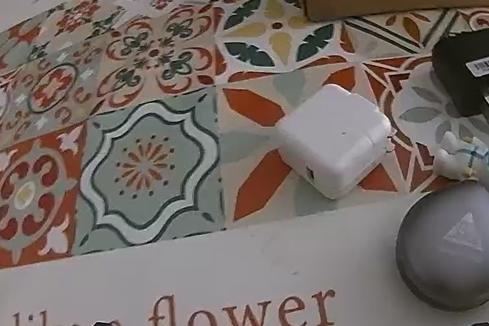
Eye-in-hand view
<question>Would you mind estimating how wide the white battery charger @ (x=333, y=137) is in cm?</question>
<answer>5.0</answer>
